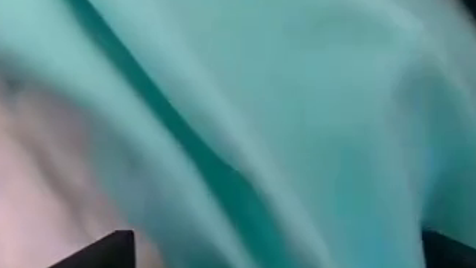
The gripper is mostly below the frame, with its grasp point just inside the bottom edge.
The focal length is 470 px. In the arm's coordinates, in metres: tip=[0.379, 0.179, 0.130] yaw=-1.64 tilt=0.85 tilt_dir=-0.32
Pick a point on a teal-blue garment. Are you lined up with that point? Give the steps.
Teal-blue garment: at (275, 67)
Going straight down, the gripper lands at: (282, 258)
Gap right in the image ≈ -0.013 m
Gap up in the image ≈ 0.026 m
Image right, in the arm's axes = (cos(yaw), sin(yaw)) = (cos(-1.64), sin(-1.64)) = (-0.069, -0.998)
Image up, in the arm's axes = (-sin(yaw), cos(yaw)) = (0.998, -0.069)
Move = gap right × image right + gap up × image up = -0.013 × (-0.069, -0.998) + 0.026 × (0.998, -0.069) = (0.027, 0.011) m
Goal = tip + move = (0.379, 0.179) + (0.027, 0.011) = (0.406, 0.190) m
Distance to move = √(0.027² + 0.011²) = 0.029 m
Lined up (within 0.02 m)? 0.029 ≥ 0.02, so no
